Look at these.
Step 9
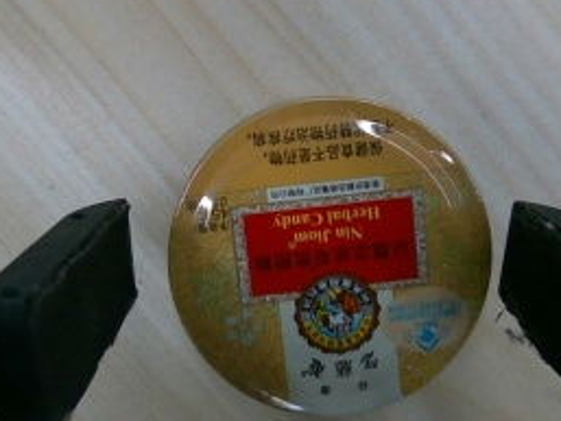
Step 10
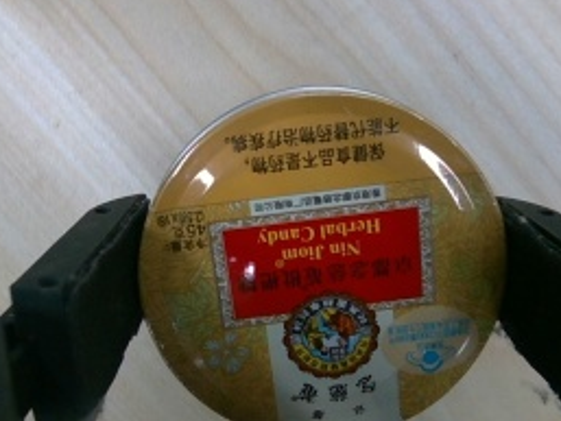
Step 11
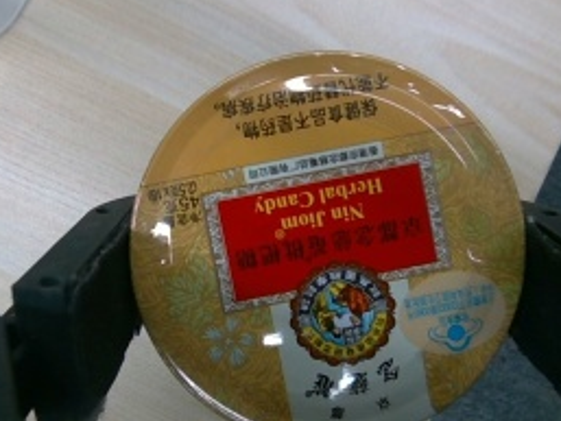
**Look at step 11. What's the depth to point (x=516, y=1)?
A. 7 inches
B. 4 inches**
A

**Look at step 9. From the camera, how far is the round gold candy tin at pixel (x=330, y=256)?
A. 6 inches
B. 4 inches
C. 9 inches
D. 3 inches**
B

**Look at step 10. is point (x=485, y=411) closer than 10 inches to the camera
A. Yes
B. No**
A

